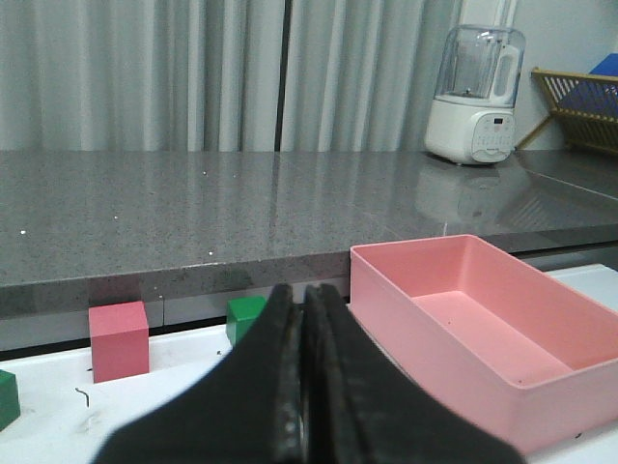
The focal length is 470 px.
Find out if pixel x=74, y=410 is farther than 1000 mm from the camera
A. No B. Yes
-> A. No
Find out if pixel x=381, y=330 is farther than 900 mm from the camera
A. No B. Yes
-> A. No
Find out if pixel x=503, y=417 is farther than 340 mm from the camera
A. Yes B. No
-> A. Yes
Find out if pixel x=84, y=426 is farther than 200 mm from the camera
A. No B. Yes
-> B. Yes
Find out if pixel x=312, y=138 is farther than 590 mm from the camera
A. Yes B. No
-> A. Yes
